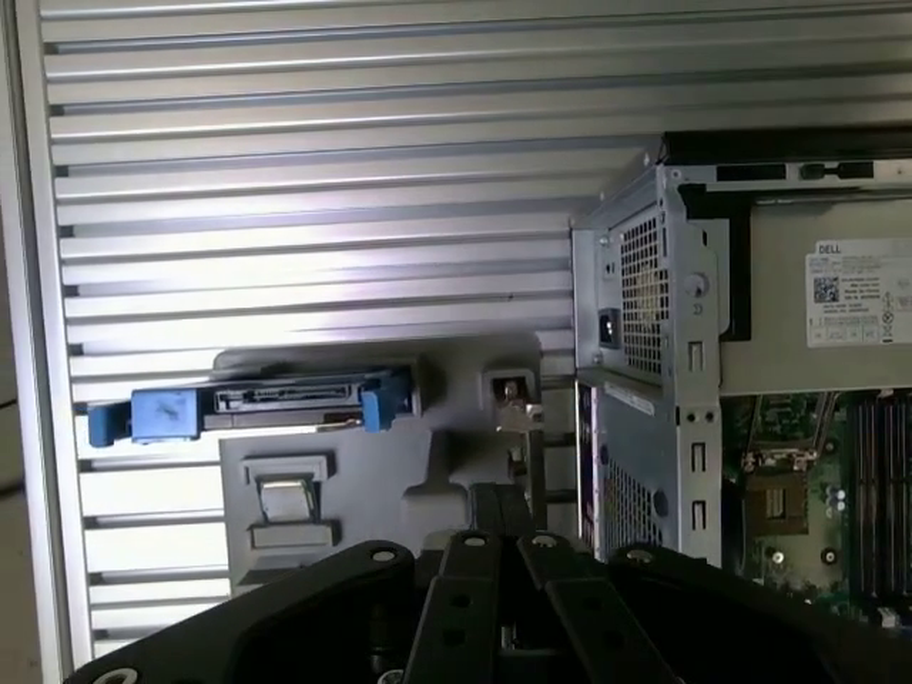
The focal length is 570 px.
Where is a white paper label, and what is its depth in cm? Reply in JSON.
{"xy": [859, 278], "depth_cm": 22.4}
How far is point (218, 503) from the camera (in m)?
0.382
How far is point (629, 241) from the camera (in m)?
0.298
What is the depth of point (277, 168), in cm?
37.3
